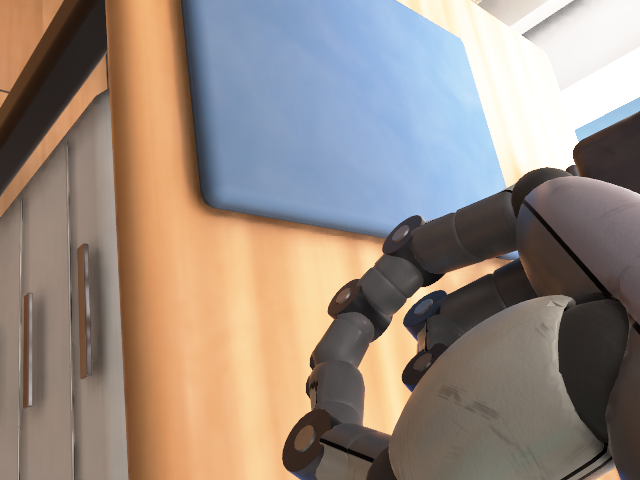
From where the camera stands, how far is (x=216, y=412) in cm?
25.9

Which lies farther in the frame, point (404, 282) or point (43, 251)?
point (43, 251)

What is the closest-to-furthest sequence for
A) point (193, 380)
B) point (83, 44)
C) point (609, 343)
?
point (609, 343) → point (193, 380) → point (83, 44)

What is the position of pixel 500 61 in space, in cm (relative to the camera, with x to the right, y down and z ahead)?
(19.7, -19.5, 64.3)

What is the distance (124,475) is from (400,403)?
25.7 centimetres

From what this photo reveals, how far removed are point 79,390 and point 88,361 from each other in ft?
0.190

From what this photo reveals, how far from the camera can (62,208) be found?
2.049 ft

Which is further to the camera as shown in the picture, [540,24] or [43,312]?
[540,24]

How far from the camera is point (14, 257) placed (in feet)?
2.405

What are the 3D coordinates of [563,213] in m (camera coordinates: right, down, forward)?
(0.040, -0.004, 0.096)

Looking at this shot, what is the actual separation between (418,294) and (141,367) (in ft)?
0.644

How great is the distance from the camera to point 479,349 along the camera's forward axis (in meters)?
0.082

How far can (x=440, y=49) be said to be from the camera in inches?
19.97

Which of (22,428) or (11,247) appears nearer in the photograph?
(22,428)

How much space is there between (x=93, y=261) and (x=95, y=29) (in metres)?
0.205

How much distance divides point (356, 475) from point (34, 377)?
2.024 ft

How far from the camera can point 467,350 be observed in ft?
0.276

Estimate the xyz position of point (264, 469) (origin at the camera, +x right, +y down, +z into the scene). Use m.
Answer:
(-0.025, 0.103, 0.264)

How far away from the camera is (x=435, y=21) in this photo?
0.566 metres

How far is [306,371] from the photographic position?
0.988ft

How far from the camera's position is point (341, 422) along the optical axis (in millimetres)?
123

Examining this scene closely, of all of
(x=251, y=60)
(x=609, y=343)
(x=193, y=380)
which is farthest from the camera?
(x=251, y=60)

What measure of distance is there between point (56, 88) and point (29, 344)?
26.3 centimetres
